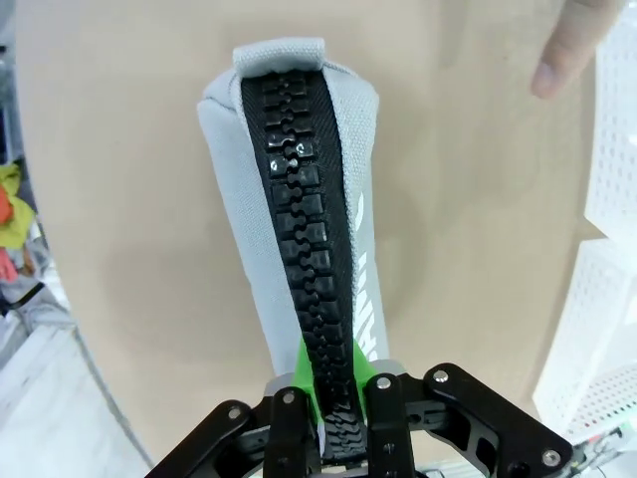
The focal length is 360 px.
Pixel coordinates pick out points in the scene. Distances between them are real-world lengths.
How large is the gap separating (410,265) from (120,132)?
21.5 centimetres

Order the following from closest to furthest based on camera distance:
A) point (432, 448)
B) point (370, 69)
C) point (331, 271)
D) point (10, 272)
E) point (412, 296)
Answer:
point (331, 271)
point (370, 69)
point (412, 296)
point (432, 448)
point (10, 272)

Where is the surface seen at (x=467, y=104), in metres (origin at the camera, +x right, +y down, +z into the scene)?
(0.102, -0.094, 0.211)

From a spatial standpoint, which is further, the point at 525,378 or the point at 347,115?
the point at 525,378

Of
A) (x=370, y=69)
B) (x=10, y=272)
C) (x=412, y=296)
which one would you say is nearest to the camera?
(x=370, y=69)

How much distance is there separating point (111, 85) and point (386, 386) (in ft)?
0.710

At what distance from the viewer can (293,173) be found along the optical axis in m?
0.101

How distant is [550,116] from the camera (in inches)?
8.52

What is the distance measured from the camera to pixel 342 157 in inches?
4.26

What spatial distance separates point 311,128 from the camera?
0.326ft

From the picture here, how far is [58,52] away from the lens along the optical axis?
165 millimetres

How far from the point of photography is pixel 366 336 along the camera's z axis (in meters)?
0.154

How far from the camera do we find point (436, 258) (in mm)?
254

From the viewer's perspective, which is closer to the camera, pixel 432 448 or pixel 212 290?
pixel 212 290

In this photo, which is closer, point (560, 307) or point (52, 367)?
point (560, 307)

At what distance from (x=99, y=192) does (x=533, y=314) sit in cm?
36.6

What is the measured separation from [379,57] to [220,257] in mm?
162

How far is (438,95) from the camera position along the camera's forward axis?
0.207 m

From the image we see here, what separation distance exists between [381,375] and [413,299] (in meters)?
0.163

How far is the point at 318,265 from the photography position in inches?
4.13

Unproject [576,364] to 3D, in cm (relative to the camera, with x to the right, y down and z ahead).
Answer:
(23.9, 10.7, 25.2)

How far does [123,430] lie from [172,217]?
1.790 meters

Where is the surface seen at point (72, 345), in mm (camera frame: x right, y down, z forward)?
(-1016, 416, 1256)
